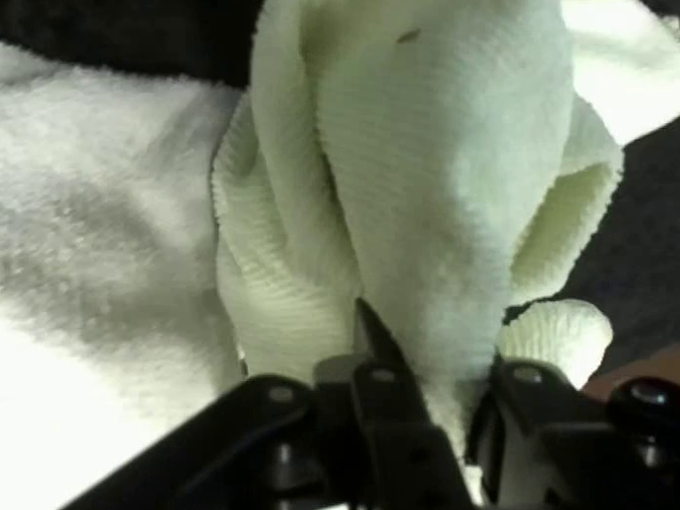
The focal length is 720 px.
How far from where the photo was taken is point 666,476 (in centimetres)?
11.9

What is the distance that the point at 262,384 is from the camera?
0.121 m

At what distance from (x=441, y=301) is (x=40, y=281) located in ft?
0.419

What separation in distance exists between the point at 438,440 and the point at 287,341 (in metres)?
0.096

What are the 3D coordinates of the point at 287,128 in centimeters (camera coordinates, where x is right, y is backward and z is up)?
(-1.2, -16.9, 3.0)

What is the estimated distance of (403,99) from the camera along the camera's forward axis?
0.487 feet

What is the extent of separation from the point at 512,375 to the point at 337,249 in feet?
0.192

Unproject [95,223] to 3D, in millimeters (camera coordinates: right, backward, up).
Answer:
(-78, -226, 10)

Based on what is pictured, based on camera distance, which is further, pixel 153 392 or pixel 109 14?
pixel 109 14

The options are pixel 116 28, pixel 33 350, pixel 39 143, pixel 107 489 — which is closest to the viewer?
pixel 107 489

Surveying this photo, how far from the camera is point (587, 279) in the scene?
1.296ft

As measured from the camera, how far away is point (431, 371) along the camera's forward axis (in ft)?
0.473

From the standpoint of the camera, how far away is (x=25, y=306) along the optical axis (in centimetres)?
20.5

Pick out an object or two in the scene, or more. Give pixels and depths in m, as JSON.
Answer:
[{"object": "bunched pale yellow-green cloth", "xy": [418, 134], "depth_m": 0.146}]

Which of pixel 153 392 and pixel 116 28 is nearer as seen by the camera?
pixel 153 392

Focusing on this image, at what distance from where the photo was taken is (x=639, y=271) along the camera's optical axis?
402mm

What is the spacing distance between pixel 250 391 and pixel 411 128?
0.063m

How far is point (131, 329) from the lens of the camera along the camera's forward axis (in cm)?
21.9
